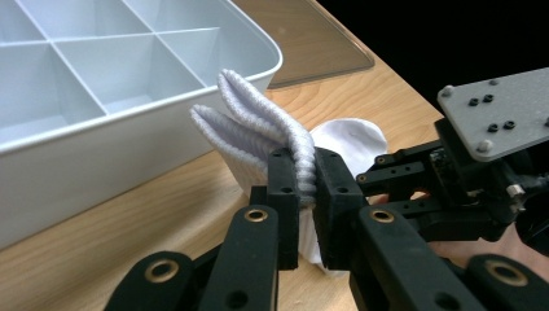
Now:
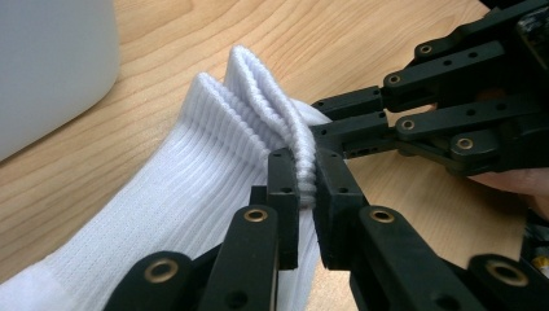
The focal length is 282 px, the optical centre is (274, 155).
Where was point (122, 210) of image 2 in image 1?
hidden
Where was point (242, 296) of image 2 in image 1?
on the gripper
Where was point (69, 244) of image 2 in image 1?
hidden
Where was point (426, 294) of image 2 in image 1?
on the gripper
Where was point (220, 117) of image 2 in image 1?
hidden
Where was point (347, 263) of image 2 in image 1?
on the gripper
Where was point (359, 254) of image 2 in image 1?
on the gripper
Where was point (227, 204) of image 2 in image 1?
hidden
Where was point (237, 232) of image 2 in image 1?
on the gripper
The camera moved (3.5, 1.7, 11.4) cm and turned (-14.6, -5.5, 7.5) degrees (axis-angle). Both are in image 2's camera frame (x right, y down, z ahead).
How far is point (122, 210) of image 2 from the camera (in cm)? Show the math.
Same point in image 1: hidden, so can't triangulate
Depth ≈ 15.8 cm
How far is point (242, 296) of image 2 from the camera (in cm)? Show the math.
Same point in image 1: it moves with the camera, so can't triangulate
Depth ≈ 5.1 cm
